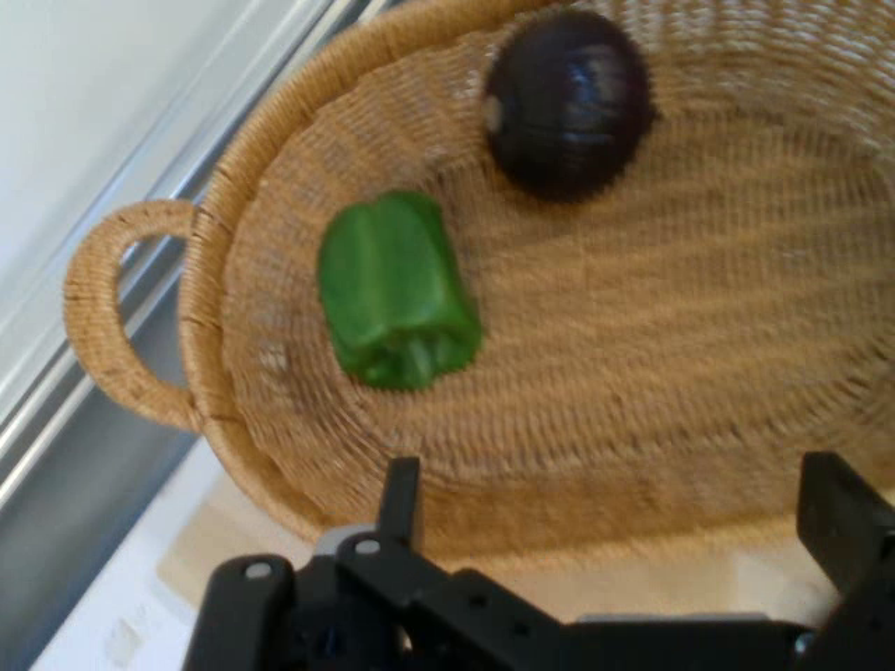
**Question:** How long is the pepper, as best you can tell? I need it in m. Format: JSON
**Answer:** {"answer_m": 0.089}

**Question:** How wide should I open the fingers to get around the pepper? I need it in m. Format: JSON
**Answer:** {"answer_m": 0.060}

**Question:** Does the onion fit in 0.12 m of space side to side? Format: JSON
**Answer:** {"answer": true}

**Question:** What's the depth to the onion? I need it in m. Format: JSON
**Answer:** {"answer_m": 0.350}

